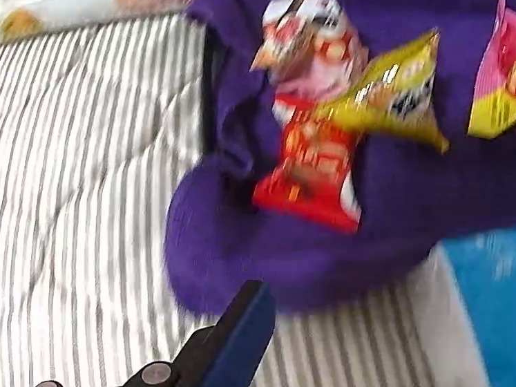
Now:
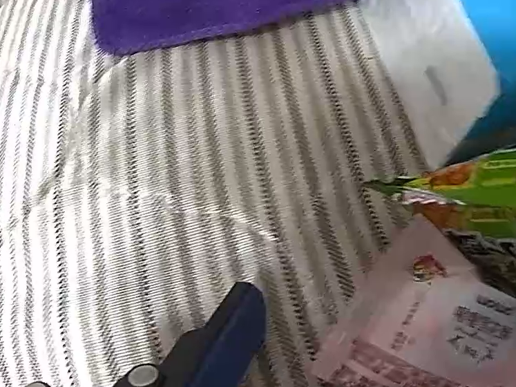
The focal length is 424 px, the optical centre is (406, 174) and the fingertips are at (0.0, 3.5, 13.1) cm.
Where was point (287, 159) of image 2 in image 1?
out of view
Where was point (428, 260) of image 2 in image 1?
out of view
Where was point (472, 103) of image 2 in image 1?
out of view
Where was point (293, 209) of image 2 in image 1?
out of view
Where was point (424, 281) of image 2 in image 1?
out of view
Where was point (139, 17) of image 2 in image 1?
[214, 291]
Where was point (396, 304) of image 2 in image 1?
out of view
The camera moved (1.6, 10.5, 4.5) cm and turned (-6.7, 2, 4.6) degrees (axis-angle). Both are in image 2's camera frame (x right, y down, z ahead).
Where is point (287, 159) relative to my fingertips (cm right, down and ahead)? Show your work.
Same point in image 1: out of view, so can't triangulate
Depth ≈ 14.3 cm
Right of the camera = (x − centre x) × depth ÷ focal length = (287 − 406) × 14.3 ÷ 424 = -4.0 cm
Down from the camera = (y − centre y) × depth ÷ focal length = (159 − 174) × 14.3 ÷ 424 = -0.5 cm
From the fingertips = (right, down, depth) − fingertips = (-4.0, -0.5, 14.3) − (0.0, 3.5, 13.1) = (-4.0, -4.0, 1.2) cm
If I closed now, would that point be between the fingertips? no
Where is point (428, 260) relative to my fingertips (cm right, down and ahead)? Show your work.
Same point in image 1: out of view, so can't triangulate
Depth ≈ 11.7 cm
Right of the camera = (x − centre x) × depth ÷ focal length = (428 − 406) × 11.7 ÷ 424 = 0.6 cm
Down from the camera = (y − centre y) × depth ÷ focal length = (260 − 174) × 11.7 ÷ 424 = 2.4 cm
From the fingertips = (right, down, depth) − fingertips = (0.6, 2.4, 11.7) − (0.0, 3.5, 13.1) = (0.6, -1.1, -1.4) cm
If I closed now, would that point be between the fingertips? maybe
